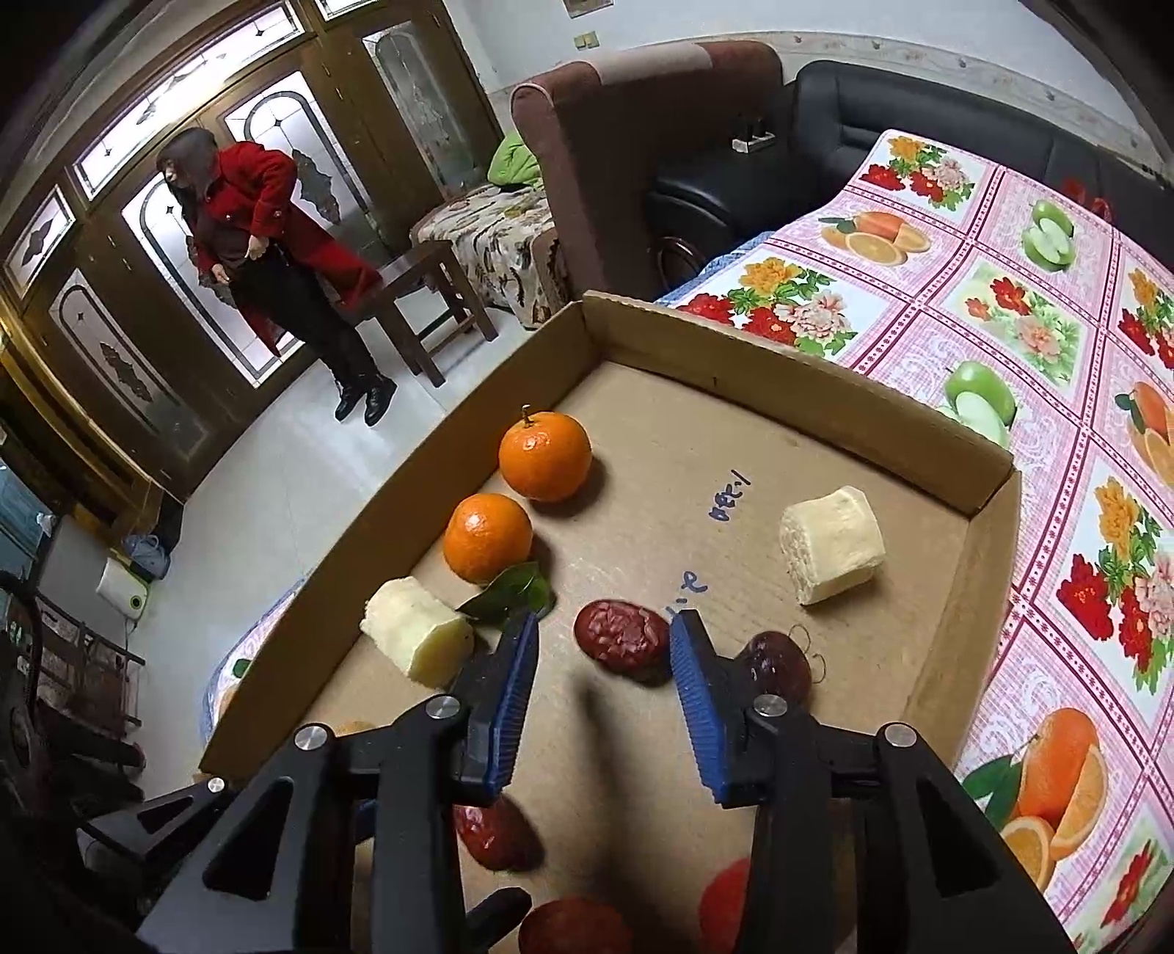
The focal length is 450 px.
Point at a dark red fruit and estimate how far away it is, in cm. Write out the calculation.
Pixel: (625, 637)
Opposite edges: (610, 670), (632, 604)
Span in pixels = sqrt((632 - 610)^2 + (670 - 604)^2) = 70 px
Physical span: about 2.2 cm
Distance from the camera = focal length * physical span / span in pixels = 450 * 2.2 / 70 = 14.1 cm
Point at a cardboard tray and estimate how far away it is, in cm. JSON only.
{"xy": [679, 402], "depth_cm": 19.9}
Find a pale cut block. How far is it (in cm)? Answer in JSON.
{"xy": [829, 538], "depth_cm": 12.3}
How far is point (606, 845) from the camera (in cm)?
11.3
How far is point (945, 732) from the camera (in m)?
0.08
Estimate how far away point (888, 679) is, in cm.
11.9
